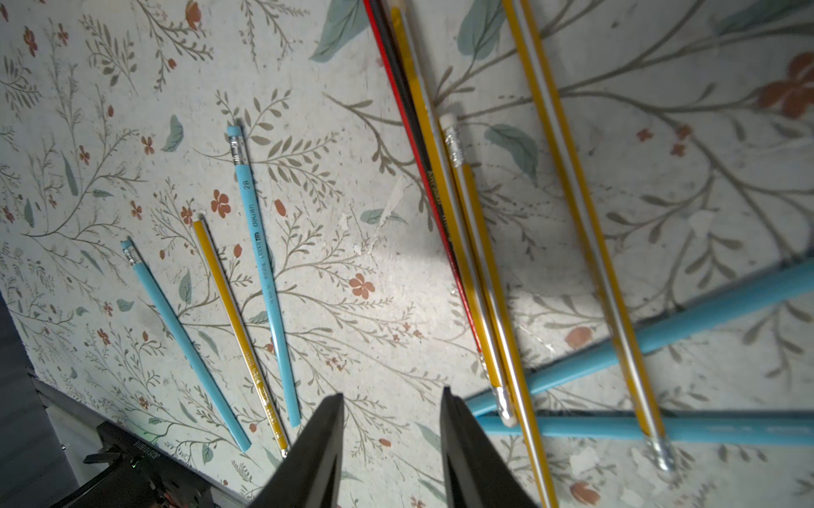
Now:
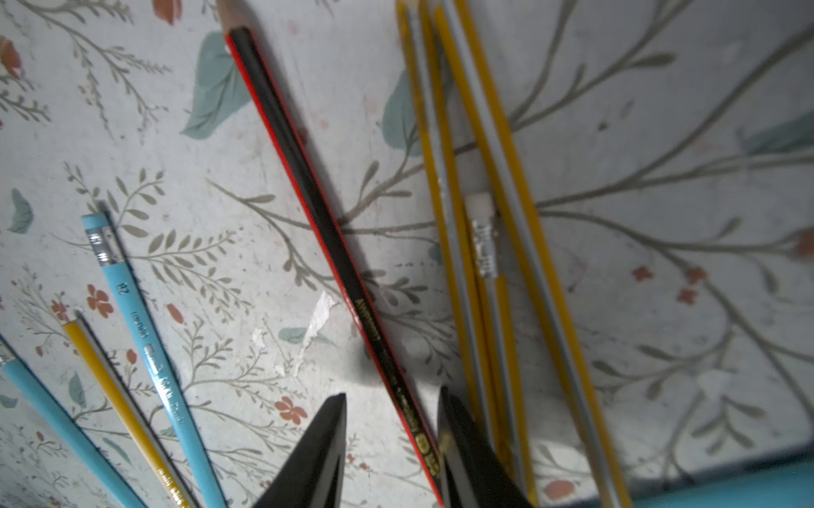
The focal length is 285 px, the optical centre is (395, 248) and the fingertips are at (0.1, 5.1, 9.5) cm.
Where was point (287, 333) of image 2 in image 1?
[367, 215]
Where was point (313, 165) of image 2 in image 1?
[407, 71]
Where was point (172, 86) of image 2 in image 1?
[308, 24]
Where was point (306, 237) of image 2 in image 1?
[392, 131]
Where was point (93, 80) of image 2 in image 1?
[251, 25]
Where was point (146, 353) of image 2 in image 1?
[253, 241]
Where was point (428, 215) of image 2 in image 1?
[486, 104]
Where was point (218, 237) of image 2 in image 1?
[325, 139]
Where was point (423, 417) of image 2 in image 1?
[467, 279]
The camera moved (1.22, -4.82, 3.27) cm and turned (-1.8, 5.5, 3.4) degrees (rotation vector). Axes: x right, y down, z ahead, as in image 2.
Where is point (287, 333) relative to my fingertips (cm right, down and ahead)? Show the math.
Match in image 1: (367, 215)
Lens distortion: small
Corrected for the turn = (367, 215) rotated by (1.8, -5.5, -3.4) degrees = (337, 208)
Disparity in y = 208 - 333 = -125 px
Pixels from centre = 208 - 248 = -40 px
Depth = (focal length · move down - pixels from centre · move ahead) / disparity = (285 · (-4.82) - (-40) · 3.27) / (-125) = (-1373.7 - (-130.8)) / (-125) = -1242.9 / (-125) = 9.9 cm
Right of the camera ≈ -3.7 cm
Down from the camera ≈ 2.8 cm
From the fingertips = (right, down, depth) - fingertips = (-3.7, 2.8, 9.9) - (0.1, 5.1, 9.5) = (-3.8, -2.3, 0.4) cm
Between the fingers? no
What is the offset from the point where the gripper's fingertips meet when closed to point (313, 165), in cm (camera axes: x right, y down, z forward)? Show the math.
Match in image 1: (407, 71)
Lens distortion: small, but non-square pixels can throw off triangulation
Depth ≈ 8.2 cm
Right of the camera ≈ -2.3 cm
Down from the camera ≈ -2.2 cm
From the fingertips = (right, down, depth) - fingertips = (-2.3, -2.2, 8.2) - (0.1, 5.1, 9.5) = (-2.4, -7.3, -1.3) cm
Between the fingers? no
